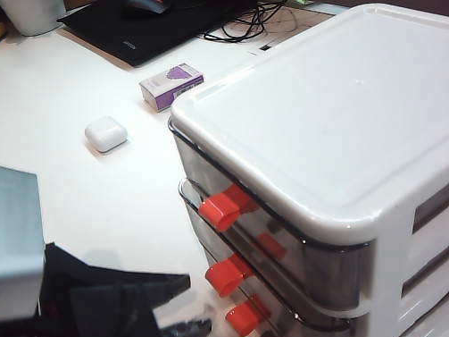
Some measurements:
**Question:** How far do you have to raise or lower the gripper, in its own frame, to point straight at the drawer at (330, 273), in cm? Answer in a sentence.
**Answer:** The up/down move of the end effector in its own frame that lines it up with the drawer at (330, 273) is 4.5 cm down.

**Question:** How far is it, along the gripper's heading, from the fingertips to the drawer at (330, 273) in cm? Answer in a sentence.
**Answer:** Along the tool axis, the drawer at (330, 273) sits beyond the tool tip by 4.8 cm.

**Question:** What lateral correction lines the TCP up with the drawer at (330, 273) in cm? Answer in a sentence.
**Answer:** Measured left/right from the fingertips, the drawer at (330, 273) sits 7.1 cm to the right.

